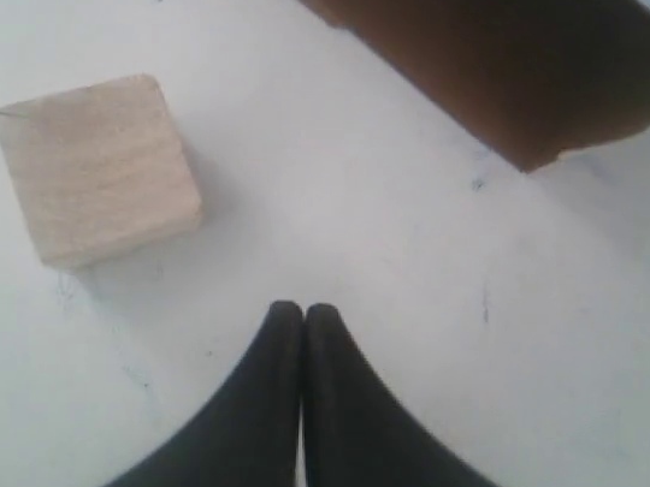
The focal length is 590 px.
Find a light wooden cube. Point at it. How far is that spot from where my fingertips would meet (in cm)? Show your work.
Where the fingertips would meet: pixel (301, 348), depth ≈ 12.0 cm
Light wooden cube: pixel (98, 167), depth ≈ 21.6 cm
Forward = object depth - fingertip depth = 21.6 - 12.0 = 9.6 cm
Right of the fingertips ≈ -7.4 cm
Down from the fingertips ≈ -4.0 cm
Total distance = sqrt(forward^2 + right^2 + down^2) = sqrt(9.6^2 + (-7.4)^2 + (-4.0)^2) = 12.8 cm
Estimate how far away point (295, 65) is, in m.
0.31
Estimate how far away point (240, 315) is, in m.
0.28
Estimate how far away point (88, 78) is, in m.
0.28
